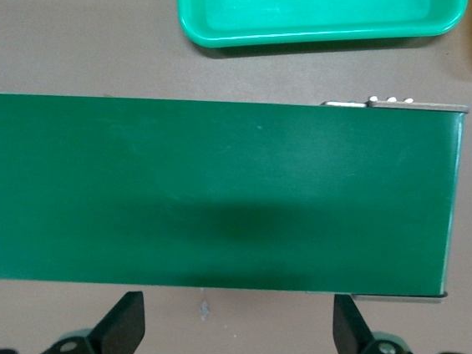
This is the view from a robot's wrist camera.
Is the belt @ (227,200) currently to the left of your hand?
yes
Assuming the green tray @ (318,35) stays put, should the belt @ (227,200) be carried down or up in the picture to reach it?
up
in the frame, does the green tray @ (318,35) sit left or right of the belt @ (227,200)?
right
If the camera-carrying gripper advances 5 centimetres, do the fingertips stop short of the point even with the belt @ (227,200)?
yes
